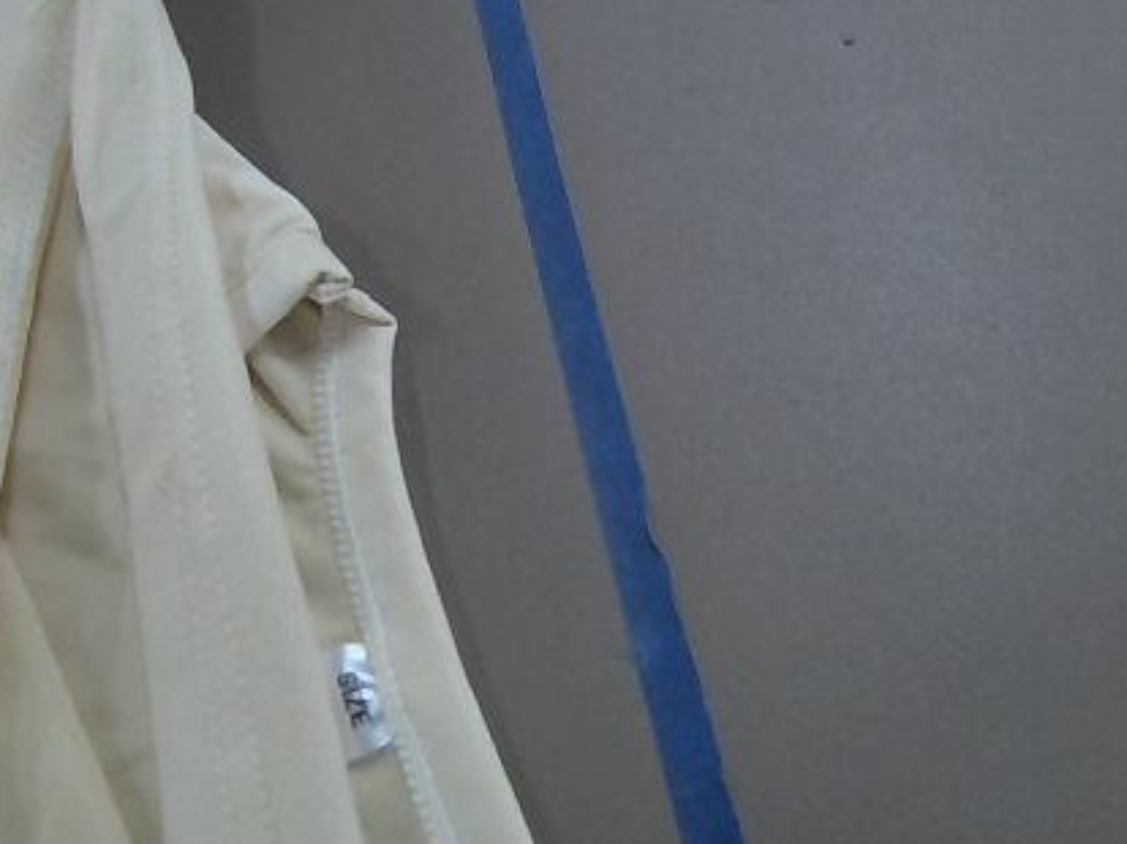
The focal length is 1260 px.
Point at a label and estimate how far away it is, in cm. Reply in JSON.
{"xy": [368, 736], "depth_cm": 22.0}
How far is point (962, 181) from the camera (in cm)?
26.0
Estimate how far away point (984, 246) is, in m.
0.253
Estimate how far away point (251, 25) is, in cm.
30.3
